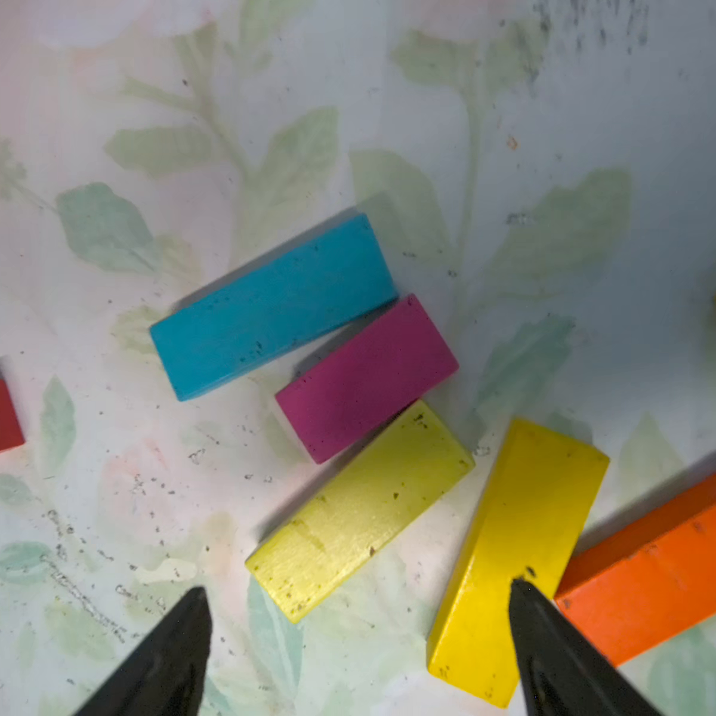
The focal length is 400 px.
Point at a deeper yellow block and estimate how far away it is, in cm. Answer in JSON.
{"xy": [541, 490], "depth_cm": 13.2}
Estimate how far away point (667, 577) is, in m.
0.128
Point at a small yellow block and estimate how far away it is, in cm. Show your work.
Location: (413, 460)
Edge pixels: (268, 592), (448, 430)
Size in pixels = √((448 - 268)² + (592 - 430)²) = 242 px
Real size ≈ 8.8 cm
Depth = focal length × real size / size in pixels = 400 × 8.8 / 242 = 14.5 cm
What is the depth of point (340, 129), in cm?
14.7
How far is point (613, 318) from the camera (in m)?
0.137
